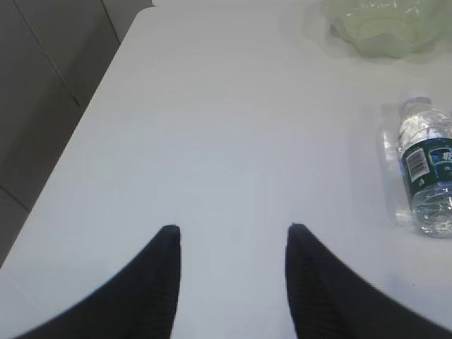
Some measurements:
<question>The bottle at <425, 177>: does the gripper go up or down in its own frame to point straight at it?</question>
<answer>down</answer>
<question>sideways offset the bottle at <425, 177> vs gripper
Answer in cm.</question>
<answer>18.6 to the right</answer>
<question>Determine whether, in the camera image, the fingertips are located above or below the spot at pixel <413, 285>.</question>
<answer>above</answer>
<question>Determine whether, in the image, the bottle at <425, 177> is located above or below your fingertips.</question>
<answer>above</answer>
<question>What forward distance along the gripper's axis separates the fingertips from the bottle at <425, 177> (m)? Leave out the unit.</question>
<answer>0.206</answer>
